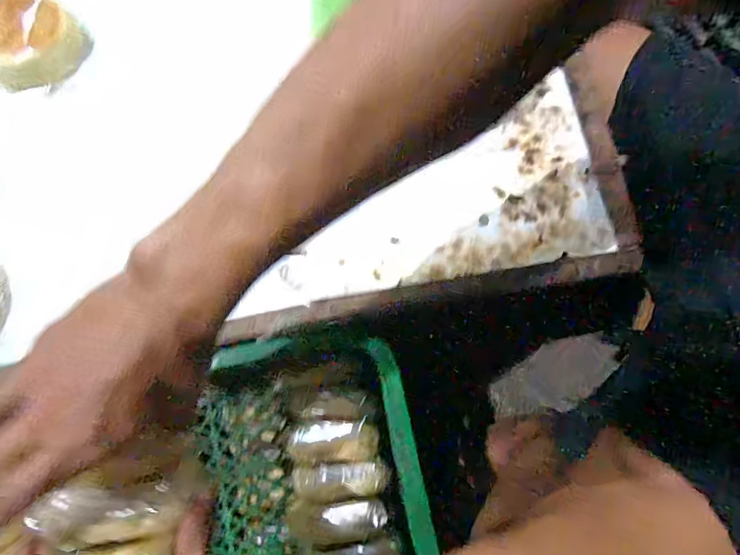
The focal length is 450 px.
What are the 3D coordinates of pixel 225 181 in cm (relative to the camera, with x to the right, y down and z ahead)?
(-6.4, -4.2, 20.2)

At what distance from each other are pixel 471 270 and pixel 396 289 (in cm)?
7.0

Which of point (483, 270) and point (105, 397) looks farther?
point (483, 270)

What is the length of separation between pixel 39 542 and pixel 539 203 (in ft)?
1.44

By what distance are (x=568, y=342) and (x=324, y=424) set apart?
0.780 ft

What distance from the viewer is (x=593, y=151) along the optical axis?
41.9 centimetres

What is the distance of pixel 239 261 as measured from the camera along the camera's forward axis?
20.4 cm

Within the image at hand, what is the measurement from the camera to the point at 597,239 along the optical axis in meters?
0.40

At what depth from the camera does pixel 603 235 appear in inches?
15.80

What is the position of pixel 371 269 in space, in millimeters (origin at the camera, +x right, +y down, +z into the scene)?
(3, -7, 411)

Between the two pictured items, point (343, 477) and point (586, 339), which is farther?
point (343, 477)

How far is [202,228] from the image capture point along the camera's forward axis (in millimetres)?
198

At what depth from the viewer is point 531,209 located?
41.5 centimetres

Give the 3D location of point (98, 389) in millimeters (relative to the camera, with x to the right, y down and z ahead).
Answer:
(-128, 53, 213)

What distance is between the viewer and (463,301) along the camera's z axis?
40.3cm

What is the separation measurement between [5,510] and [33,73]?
0.41 m

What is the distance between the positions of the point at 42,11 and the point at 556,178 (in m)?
0.51

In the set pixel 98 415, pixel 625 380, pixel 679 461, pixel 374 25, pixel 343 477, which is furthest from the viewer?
pixel 343 477

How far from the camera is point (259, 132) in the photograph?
197mm

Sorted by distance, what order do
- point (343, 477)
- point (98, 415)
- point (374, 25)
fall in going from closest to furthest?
1. point (374, 25)
2. point (98, 415)
3. point (343, 477)

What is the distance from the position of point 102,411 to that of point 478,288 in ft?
0.98

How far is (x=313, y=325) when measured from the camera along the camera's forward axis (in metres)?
0.40

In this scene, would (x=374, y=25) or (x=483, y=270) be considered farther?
(x=483, y=270)
